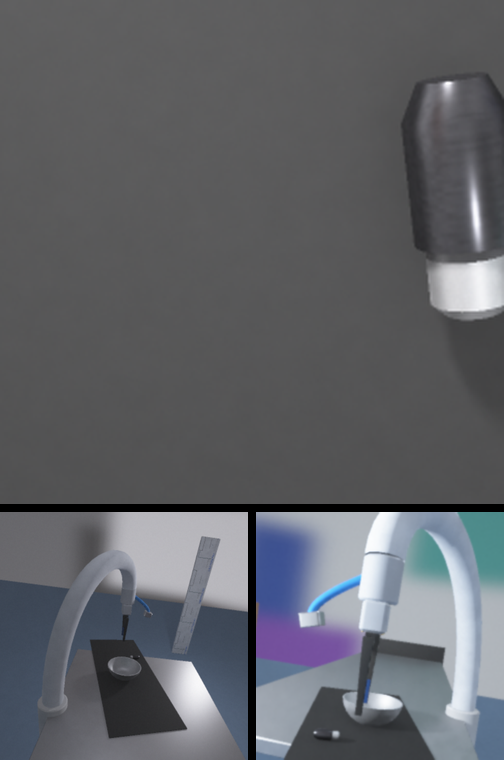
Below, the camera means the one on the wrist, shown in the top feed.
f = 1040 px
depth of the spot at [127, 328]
0.207 m

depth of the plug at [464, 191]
0.185 m

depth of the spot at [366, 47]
0.198 m

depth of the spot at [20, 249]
0.202 m

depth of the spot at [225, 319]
0.208 m

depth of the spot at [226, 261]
0.205 m

